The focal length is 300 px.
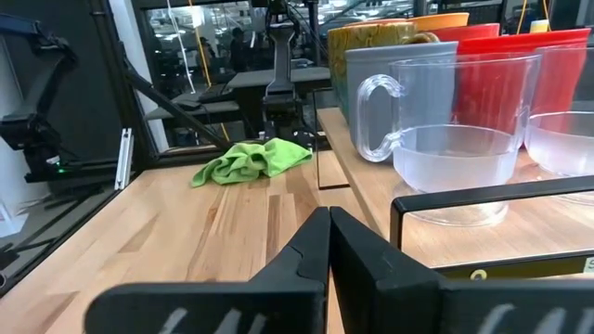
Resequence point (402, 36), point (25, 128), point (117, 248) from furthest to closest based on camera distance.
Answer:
point (25, 128) → point (117, 248) → point (402, 36)

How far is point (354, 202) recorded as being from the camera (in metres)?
0.52

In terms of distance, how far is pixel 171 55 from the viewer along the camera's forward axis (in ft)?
11.46

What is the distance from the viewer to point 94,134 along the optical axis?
2.80 meters

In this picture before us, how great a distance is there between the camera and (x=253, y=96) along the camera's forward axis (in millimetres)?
1246

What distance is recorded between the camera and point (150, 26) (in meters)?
3.43

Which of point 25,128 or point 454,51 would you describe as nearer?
point 454,51

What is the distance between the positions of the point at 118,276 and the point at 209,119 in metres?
0.96

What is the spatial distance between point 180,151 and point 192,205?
0.34m

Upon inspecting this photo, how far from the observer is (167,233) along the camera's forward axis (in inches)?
18.91

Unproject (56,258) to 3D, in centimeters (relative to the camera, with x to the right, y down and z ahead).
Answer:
(-36.7, 13.6, 44.2)

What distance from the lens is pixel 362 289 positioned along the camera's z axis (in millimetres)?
66

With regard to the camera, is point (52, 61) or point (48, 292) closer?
point (48, 292)

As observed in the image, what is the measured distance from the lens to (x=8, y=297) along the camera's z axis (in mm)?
370

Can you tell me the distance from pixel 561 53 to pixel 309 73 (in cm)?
127.0

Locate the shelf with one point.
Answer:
[367,184]

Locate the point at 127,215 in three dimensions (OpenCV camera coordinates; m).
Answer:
(-0.326, 0.091, 0.556)

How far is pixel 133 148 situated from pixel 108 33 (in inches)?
10.75
